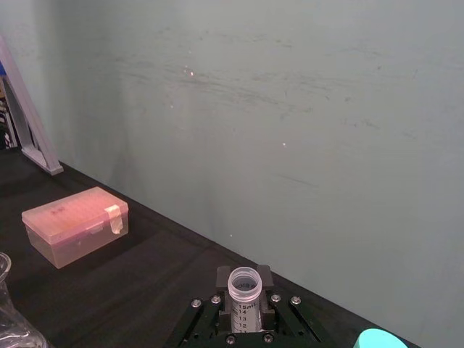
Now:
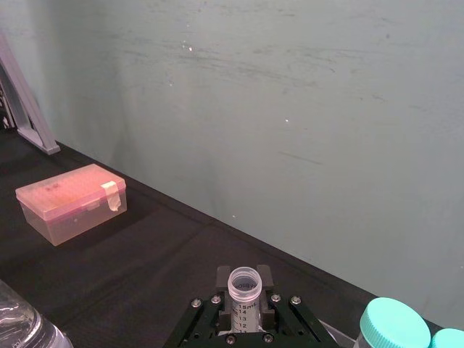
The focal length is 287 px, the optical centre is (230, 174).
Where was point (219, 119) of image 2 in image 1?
[218, 141]
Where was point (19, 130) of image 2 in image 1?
[23, 150]
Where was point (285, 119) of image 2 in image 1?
[282, 143]
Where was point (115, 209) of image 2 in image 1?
[117, 232]
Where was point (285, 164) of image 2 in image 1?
[282, 185]
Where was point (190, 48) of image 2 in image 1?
[191, 73]
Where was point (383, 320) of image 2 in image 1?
out of view
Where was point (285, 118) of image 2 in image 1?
[282, 142]
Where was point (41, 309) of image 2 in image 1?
[44, 333]
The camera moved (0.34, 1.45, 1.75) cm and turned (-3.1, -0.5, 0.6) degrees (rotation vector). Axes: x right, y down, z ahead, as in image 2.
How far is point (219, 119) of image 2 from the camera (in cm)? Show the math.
Same point in image 1: (218, 141)
Lens distortion: small
Corrected for the turn = (218, 141) rotated by (3.1, 0.5, -0.6) degrees = (220, 125)
Shift in y = 125 − 119 = 6 px, too small to triangulate
Estimated depth ≈ 81.6 cm
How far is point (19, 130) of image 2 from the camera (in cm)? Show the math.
Same point in image 1: (23, 150)
Lens distortion: small
Corrected for the turn = (23, 150) rotated by (3.1, 0.5, -0.6) degrees = (25, 137)
Shift in y = 137 − 130 = 7 px, too small to triangulate
Estimated depth ≈ 66.5 cm
